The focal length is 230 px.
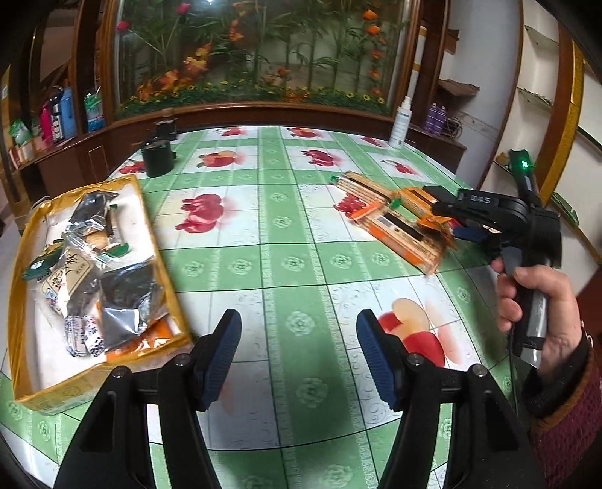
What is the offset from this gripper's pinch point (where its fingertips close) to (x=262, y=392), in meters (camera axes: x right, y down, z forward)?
(-0.026, 0.064, 0.010)

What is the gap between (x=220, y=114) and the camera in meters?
1.051

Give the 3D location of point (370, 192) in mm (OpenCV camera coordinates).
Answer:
(107, -91, 330)

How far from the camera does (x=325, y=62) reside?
1015 mm

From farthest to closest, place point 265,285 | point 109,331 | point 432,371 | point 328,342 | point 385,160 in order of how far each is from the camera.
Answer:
point 385,160
point 265,285
point 328,342
point 109,331
point 432,371

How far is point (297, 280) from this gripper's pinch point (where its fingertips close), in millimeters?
90

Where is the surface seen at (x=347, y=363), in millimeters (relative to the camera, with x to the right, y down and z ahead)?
(37, 86, 164)

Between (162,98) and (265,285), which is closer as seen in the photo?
(265,285)

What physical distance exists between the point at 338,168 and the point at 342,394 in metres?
0.393

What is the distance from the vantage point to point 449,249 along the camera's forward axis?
28.7 centimetres

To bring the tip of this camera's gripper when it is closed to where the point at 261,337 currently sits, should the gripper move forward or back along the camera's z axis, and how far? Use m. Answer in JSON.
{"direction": "forward", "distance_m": 0.043}

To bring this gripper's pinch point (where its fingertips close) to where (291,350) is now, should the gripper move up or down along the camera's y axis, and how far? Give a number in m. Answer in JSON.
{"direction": "down", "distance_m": 0.041}

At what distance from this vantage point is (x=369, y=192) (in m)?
0.330

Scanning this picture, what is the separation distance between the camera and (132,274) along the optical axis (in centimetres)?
16.2

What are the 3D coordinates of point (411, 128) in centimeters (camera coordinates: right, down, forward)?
(74.7, -82.5, 124.3)

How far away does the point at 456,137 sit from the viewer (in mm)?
1302

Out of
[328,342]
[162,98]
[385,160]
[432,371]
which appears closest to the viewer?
[432,371]

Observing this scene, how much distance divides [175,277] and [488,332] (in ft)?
1.135

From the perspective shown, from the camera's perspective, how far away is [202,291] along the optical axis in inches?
7.76

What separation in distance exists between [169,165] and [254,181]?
17.6 centimetres

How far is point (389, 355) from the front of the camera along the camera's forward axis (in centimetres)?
7.8

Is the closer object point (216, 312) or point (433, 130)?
point (216, 312)

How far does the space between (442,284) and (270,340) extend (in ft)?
0.671

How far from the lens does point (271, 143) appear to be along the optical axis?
50.0 centimetres

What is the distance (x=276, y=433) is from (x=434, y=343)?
15.8 cm

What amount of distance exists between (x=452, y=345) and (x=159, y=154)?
0.500 m

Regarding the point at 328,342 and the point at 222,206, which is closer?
the point at 328,342
